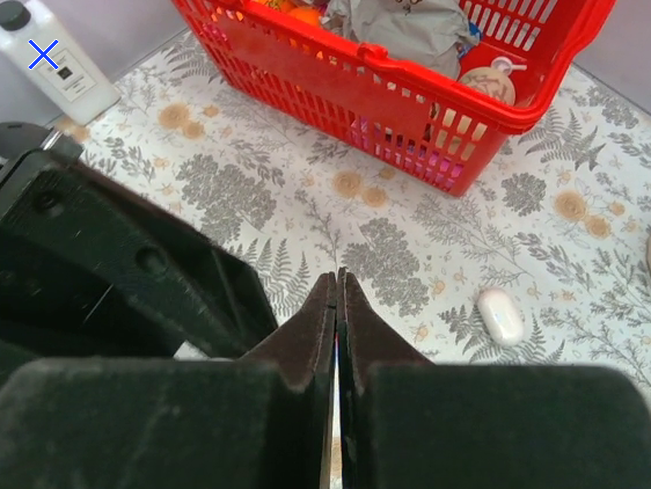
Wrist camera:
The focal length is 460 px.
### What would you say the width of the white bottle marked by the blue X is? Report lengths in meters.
Close to 0.075 metres.

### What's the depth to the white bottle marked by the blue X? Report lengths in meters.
Depth: 0.551 metres.

